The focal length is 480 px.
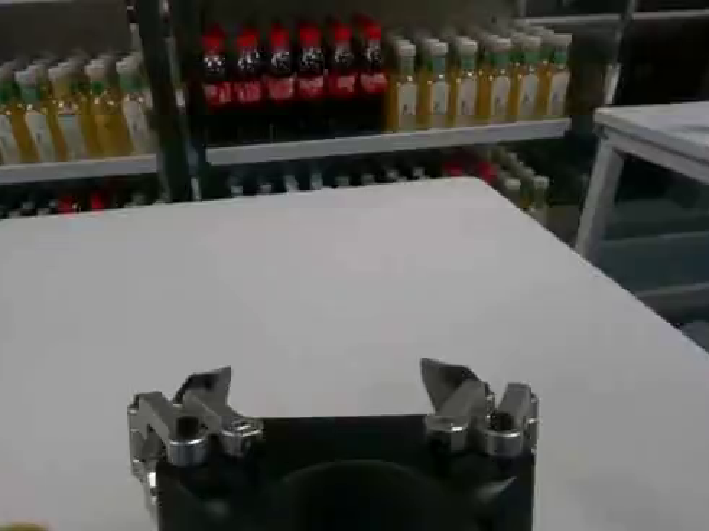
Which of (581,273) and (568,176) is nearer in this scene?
(581,273)

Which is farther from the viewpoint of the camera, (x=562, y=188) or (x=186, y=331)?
(x=562, y=188)

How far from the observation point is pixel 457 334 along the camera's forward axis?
0.39 m

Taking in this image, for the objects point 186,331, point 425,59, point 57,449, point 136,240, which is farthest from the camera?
point 425,59

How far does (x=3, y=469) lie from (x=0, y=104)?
1022 mm

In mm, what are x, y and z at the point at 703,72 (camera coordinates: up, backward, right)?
(766, -2015, 1386)

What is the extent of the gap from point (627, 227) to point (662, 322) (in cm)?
214.6

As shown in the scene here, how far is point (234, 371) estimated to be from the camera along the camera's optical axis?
352 millimetres

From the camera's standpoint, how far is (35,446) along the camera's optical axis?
0.29 m

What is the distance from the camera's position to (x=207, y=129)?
108.6 cm

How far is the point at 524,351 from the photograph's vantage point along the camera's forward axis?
1.233 feet

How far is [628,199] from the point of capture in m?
2.39

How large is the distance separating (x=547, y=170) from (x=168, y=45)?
1.02 m

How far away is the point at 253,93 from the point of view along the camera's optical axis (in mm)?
1066

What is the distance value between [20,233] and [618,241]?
2.32m

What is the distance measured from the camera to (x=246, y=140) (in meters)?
1.11

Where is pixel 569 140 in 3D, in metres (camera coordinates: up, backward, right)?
(0.315, -1.253, 0.541)

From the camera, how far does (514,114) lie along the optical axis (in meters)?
1.20

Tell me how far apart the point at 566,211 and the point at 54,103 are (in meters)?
1.29

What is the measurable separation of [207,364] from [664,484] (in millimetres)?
301

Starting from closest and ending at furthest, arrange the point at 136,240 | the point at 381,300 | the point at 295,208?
the point at 381,300, the point at 136,240, the point at 295,208

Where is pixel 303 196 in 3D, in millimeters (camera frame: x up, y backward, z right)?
(94, -657, -70)

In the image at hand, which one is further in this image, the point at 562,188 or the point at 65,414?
the point at 562,188
